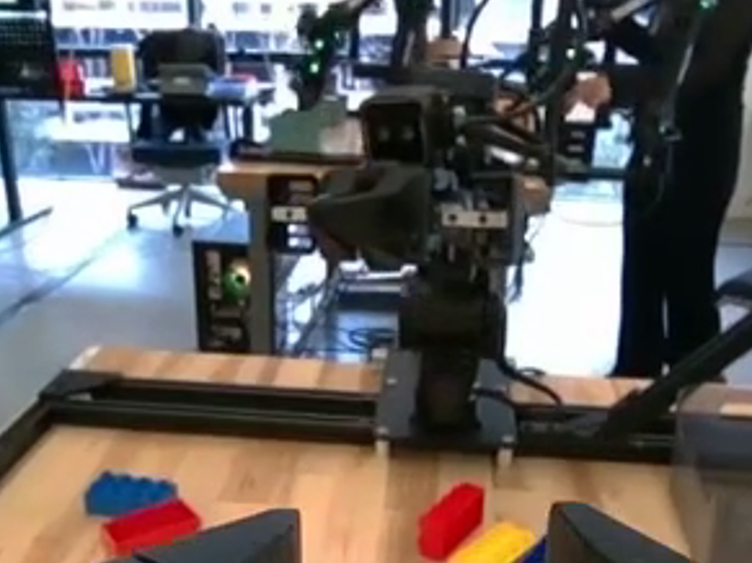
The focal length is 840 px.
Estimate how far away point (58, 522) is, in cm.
64.0
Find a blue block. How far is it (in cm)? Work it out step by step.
Position in the image: (122, 494)
Edges: (86, 494), (174, 494)
Apparent size = 174 - 86 = 88 px
True size ~ 6.9 cm
Depth = focal length * true size / apparent size = 840 * 6.9 / 88 = 65.9 cm
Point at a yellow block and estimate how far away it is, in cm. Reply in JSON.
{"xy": [497, 548], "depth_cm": 59.5}
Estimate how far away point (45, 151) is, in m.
4.575
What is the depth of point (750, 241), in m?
3.824
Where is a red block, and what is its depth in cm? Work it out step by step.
Position in the image: (450, 520)
Edges: (419, 551), (482, 489)
Apparent size = sqrt((482 - 419)**2 + (551 - 489)**2) = 88 px
True size ~ 6.8 cm
Depth = focal length * true size / apparent size = 840 * 6.8 / 88 = 64.9 cm
